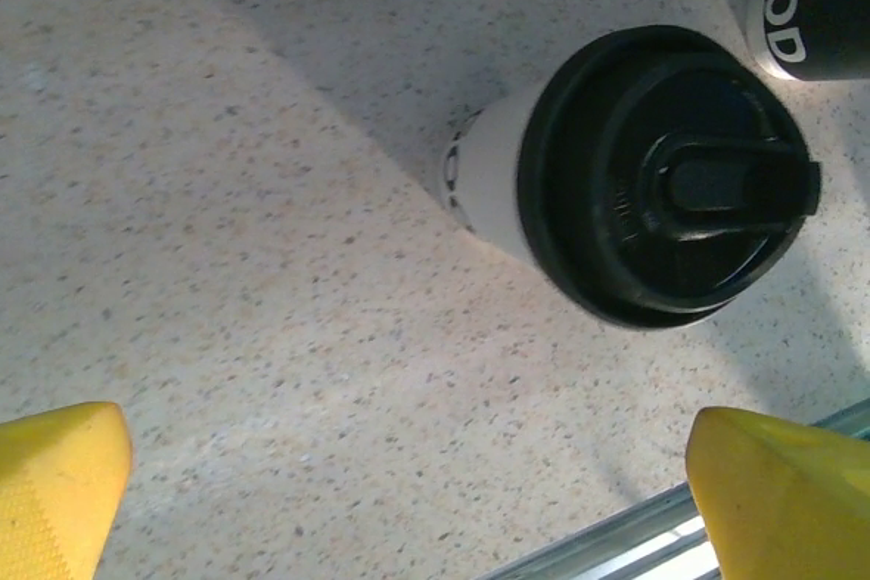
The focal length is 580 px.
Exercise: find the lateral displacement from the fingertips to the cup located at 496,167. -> right by 28 mm
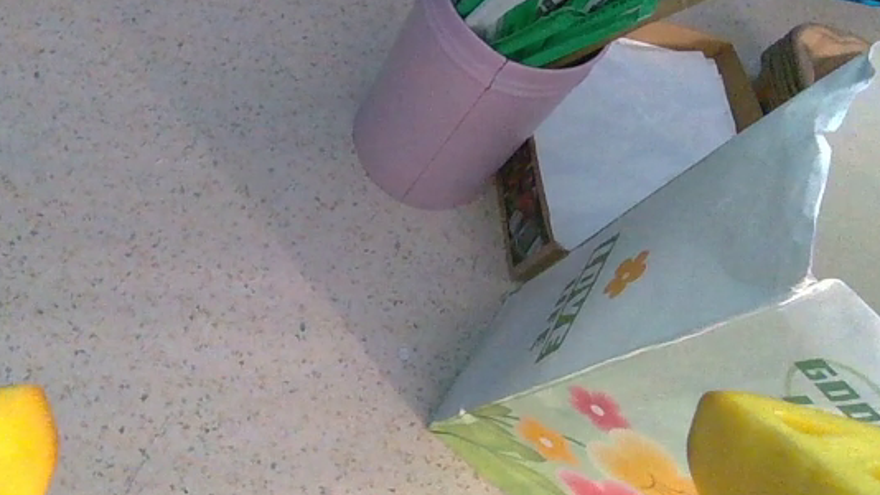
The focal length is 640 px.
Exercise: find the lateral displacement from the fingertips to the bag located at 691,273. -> right by 106 mm
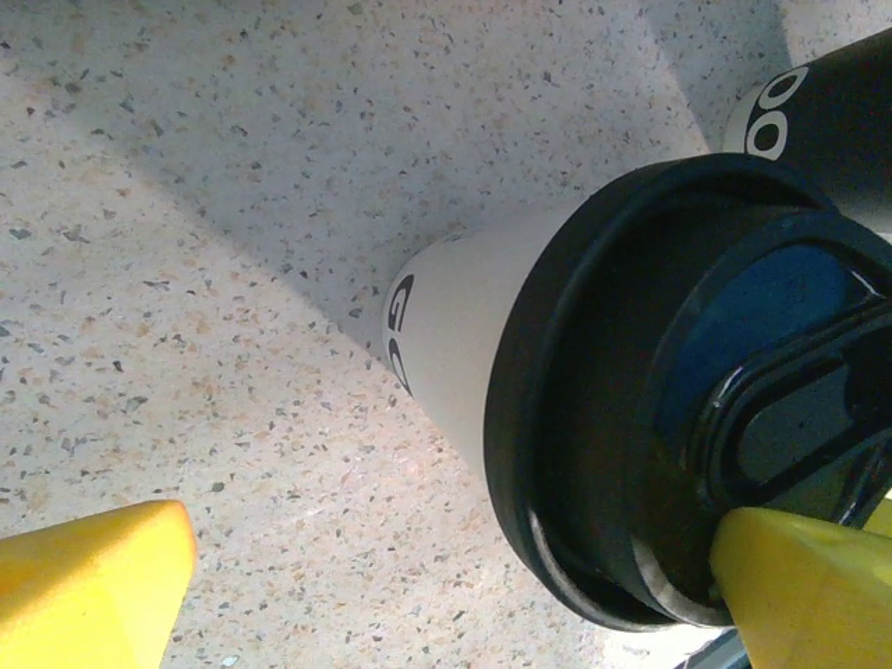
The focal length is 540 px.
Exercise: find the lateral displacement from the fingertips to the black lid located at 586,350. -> right by 20 mm
